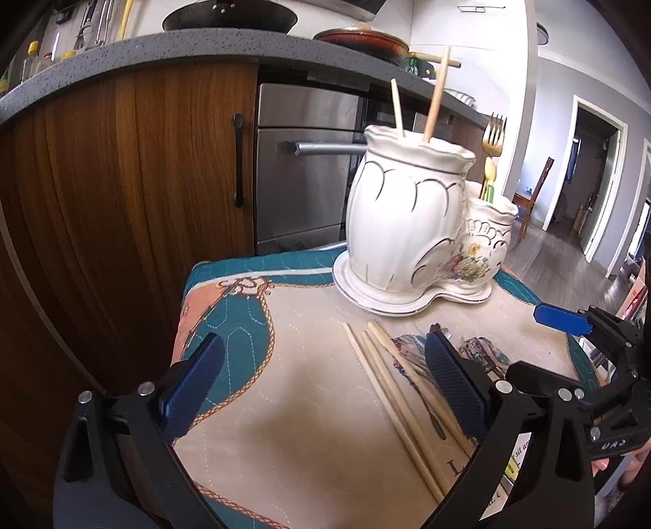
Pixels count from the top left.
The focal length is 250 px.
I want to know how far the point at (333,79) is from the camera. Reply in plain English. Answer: The depth is 456 millimeters.
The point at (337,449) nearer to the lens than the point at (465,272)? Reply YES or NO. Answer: YES
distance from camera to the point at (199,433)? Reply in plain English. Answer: About 114 millimeters.
